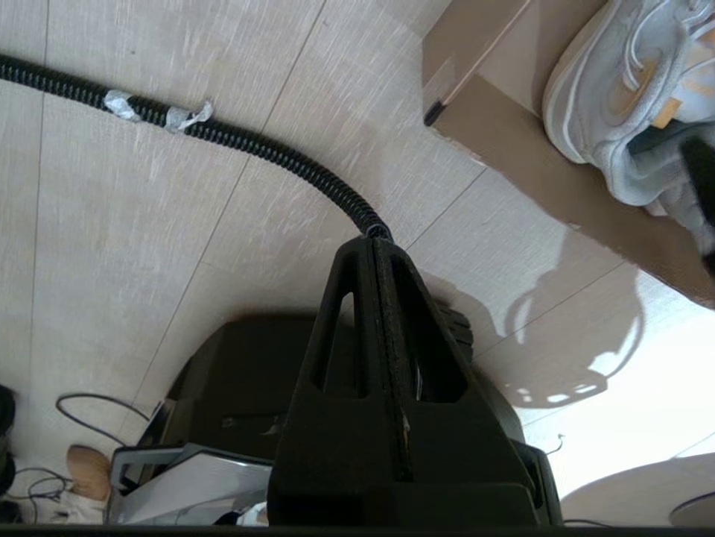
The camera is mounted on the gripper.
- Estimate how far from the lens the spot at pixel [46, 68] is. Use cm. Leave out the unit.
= 43.4
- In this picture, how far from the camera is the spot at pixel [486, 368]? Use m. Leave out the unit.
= 0.681
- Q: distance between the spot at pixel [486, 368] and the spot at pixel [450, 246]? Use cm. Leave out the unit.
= 22.7
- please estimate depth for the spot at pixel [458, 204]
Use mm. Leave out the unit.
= 503
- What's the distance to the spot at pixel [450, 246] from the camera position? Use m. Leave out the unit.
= 0.543
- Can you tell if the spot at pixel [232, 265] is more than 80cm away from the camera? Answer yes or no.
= no
